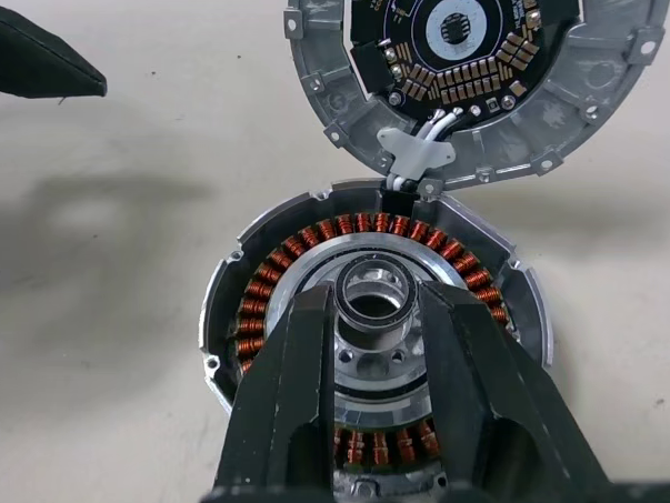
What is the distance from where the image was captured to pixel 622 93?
10.6cm

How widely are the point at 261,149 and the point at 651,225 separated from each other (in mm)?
151

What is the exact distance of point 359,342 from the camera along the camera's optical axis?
0.356ft

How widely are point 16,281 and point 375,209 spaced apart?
0.134m

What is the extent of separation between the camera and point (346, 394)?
4.22 inches

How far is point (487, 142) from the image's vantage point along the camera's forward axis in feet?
0.404

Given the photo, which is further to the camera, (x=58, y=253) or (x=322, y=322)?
(x=58, y=253)

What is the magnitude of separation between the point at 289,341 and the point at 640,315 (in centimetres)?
12.4

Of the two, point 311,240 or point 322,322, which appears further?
point 311,240

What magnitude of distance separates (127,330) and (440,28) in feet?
0.437

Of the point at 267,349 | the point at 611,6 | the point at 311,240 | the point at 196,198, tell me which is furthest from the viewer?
the point at 196,198

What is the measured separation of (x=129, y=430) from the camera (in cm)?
12.9

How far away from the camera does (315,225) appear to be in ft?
0.445

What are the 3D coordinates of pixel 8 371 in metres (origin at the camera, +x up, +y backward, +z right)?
(-0.040, -0.140, -0.108)

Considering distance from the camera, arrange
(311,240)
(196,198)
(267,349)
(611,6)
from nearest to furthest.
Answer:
1. (267,349)
2. (611,6)
3. (311,240)
4. (196,198)

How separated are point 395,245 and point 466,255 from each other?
21 mm

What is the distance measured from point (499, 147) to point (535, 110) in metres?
0.013

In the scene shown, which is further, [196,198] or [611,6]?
[196,198]

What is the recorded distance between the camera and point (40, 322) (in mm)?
148

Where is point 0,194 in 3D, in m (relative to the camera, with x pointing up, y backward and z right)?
(0.024, -0.180, -0.142)

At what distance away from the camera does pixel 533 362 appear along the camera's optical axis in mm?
71

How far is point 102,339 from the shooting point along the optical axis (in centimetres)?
14.4

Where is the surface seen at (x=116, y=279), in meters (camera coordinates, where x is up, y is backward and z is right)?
(-0.010, -0.155, -0.079)
